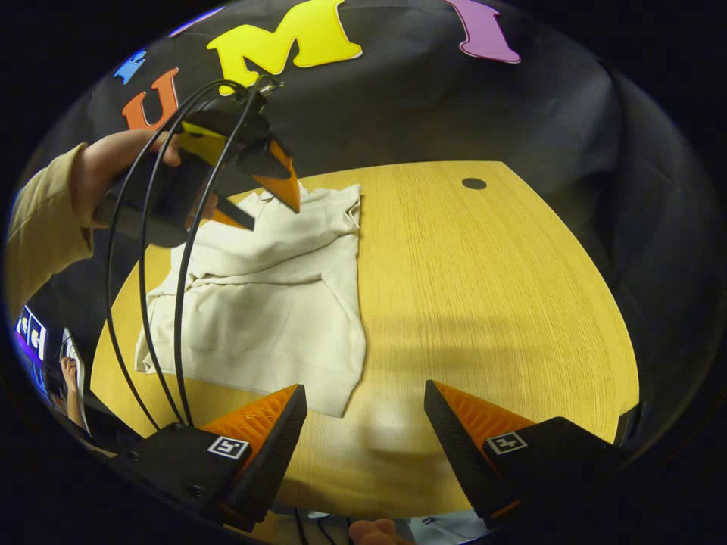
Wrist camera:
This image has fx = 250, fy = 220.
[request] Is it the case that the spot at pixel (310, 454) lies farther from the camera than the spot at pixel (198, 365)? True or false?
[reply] False
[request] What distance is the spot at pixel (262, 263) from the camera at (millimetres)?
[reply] About 365 millimetres
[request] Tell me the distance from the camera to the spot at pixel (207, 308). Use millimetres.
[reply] About 292 millimetres
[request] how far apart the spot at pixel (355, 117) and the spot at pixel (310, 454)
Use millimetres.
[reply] About 691 millimetres
